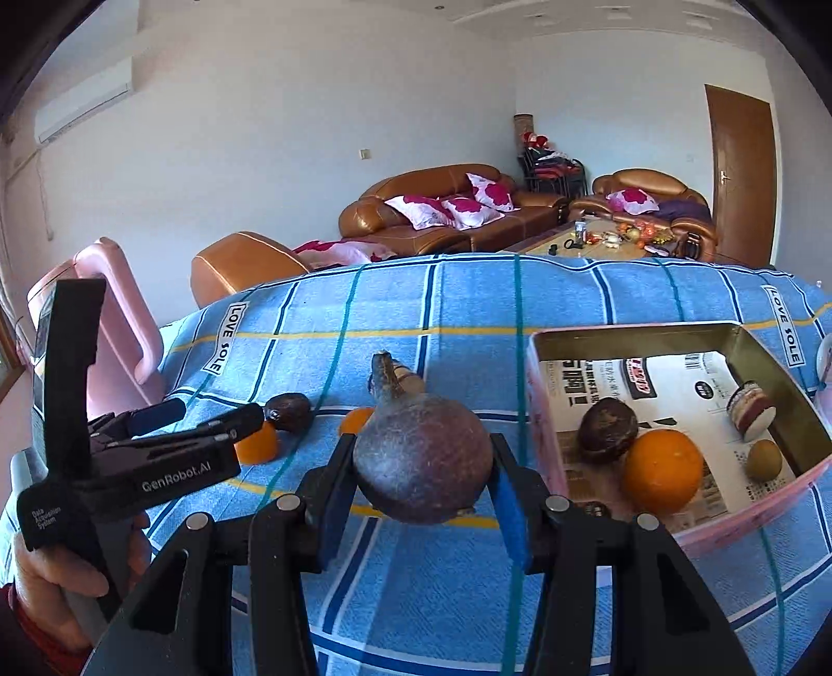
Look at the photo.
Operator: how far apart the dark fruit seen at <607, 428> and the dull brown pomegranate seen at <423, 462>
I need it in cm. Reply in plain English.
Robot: Taking depth into account, the dark fruit seen at <607, 428> and the dull brown pomegranate seen at <423, 462> are 11.7 centimeters apart.
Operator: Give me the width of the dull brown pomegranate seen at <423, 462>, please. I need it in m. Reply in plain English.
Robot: A gripper closing on the dull brown pomegranate seen at <423, 462> needs an opening of about 0.043 meters.
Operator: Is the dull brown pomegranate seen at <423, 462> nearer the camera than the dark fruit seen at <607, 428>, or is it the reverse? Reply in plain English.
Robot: Weighing the dull brown pomegranate seen at <423, 462> against the dark fruit seen at <607, 428> for camera distance, the nearer is the dull brown pomegranate.
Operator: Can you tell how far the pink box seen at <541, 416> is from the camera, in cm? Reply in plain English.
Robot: Along the camera's viewing axis, the pink box seen at <541, 416> is 15.3 centimeters out.
